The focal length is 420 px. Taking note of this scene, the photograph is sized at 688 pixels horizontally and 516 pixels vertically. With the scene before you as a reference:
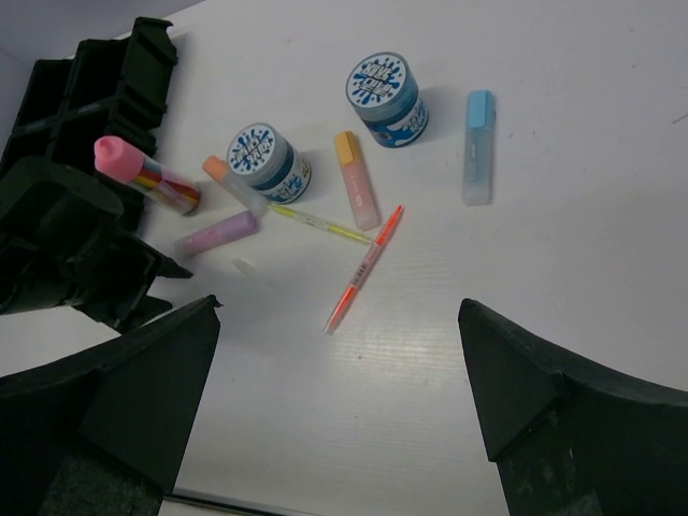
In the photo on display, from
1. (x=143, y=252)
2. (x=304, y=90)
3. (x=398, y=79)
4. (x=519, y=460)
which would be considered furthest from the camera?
(x=304, y=90)

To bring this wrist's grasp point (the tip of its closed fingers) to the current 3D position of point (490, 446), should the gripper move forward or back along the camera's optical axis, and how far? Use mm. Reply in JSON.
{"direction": "back", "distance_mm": 34}

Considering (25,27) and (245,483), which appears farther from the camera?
(25,27)

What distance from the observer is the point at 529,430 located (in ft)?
0.295

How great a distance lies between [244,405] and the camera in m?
0.426

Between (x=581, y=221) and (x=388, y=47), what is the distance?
295 mm

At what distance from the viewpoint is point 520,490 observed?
0.311 ft

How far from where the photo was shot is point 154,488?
0.104 m

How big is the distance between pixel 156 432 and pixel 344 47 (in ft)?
1.676

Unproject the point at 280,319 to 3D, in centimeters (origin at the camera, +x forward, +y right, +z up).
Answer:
(43.9, -7.6, -6.7)

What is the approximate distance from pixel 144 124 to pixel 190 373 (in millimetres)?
580

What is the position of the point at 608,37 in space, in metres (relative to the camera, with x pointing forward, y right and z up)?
(0.383, 0.235, 0.200)

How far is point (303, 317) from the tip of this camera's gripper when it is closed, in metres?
0.285

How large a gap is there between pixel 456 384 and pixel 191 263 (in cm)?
34.0

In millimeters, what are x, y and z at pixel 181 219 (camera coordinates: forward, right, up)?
(544, -223, 45)

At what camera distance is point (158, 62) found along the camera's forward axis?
623 millimetres

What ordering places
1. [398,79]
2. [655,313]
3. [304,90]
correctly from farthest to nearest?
[304,90]
[398,79]
[655,313]

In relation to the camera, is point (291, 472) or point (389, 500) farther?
point (291, 472)

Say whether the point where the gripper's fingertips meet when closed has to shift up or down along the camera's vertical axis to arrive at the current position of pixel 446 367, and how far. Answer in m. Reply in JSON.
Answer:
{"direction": "down", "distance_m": 0.076}

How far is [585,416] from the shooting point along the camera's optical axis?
6.8 cm

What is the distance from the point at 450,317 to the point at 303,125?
29.0 centimetres

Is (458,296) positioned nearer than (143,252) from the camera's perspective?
Yes

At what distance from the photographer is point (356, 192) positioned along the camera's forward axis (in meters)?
0.431

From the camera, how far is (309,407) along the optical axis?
0.397m

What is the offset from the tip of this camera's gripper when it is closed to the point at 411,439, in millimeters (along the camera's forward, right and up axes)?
(203, 54, -135)

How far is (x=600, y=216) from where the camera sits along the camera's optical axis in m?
0.342

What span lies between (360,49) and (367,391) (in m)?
0.390
